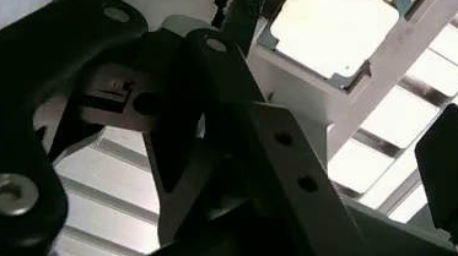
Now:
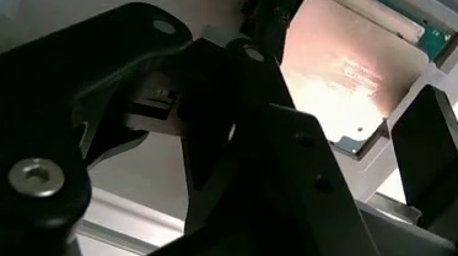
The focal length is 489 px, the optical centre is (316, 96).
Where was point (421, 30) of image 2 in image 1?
out of view
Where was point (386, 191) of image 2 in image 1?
[369, 127]
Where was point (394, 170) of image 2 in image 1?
[375, 110]
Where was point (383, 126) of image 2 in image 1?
[366, 67]
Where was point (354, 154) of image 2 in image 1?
[343, 89]
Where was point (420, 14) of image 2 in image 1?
out of view
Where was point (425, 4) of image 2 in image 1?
out of view
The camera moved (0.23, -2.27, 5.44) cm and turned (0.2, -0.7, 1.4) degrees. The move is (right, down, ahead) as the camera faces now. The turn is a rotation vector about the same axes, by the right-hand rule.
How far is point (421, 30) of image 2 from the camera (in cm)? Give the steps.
Match in image 1: out of view, so can't triangulate
Depth ≈ 14.1 cm
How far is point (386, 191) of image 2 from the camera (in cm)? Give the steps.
Match in image 1: (369, 127)
Lens distortion: small
With the camera's turn undone = (369, 127) rotated by (-0.2, 0.7, -1.4) degrees = (376, 127)
Disparity in y = 127 - 191 = -64 px
Pixels from centre = 127 - 96 = 31 px
Depth = (focal length × move down - pixels from centre × move ahead) / disparity = (489 × (-2.27) - 31 × 5.44) / (-64) = (-1110.03 - 168.64) / (-64) = -1278.67 / (-64) = 20.0 cm
